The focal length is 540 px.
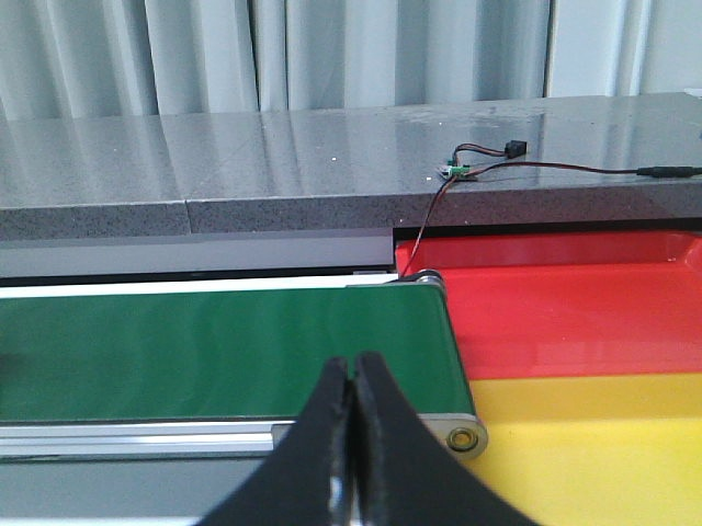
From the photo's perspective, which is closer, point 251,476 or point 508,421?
point 251,476

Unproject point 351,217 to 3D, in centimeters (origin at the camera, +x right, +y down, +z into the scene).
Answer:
(0.4, -3.5, 57.1)

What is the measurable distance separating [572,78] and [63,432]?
111.4cm

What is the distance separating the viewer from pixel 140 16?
1.17m

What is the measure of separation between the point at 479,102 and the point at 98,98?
84.9 cm

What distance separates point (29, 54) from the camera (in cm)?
123.8

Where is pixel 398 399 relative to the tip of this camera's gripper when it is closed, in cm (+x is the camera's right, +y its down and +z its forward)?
(0.6, -0.7, -2.5)

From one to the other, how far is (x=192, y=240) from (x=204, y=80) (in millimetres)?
731

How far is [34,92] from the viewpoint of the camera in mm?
1266

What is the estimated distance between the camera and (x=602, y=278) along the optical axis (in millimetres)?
554

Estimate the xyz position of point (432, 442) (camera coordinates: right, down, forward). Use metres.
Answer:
(0.012, 0.028, 0.079)

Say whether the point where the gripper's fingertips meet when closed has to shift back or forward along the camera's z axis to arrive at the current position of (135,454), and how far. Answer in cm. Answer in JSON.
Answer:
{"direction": "forward", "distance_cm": 18.5}

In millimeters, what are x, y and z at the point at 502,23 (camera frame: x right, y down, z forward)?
(326, -476, 1143)

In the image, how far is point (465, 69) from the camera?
3.793ft

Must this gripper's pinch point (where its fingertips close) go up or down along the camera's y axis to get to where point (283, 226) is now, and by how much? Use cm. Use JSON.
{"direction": "up", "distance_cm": 5.8}

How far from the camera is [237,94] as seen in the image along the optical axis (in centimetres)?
119.8

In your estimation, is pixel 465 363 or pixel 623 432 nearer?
pixel 623 432

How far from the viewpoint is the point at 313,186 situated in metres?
0.60

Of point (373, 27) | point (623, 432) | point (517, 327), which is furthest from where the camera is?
point (373, 27)

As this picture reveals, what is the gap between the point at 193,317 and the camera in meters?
0.40

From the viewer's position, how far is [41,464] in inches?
12.28

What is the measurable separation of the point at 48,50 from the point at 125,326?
111.7cm

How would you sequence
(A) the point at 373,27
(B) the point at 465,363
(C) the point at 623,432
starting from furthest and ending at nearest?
(A) the point at 373,27 > (B) the point at 465,363 > (C) the point at 623,432

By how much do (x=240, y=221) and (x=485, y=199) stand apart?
0.848 feet

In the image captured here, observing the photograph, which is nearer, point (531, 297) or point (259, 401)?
point (259, 401)

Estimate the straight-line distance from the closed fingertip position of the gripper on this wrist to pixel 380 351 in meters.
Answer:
0.23

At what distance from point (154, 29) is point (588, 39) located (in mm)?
896
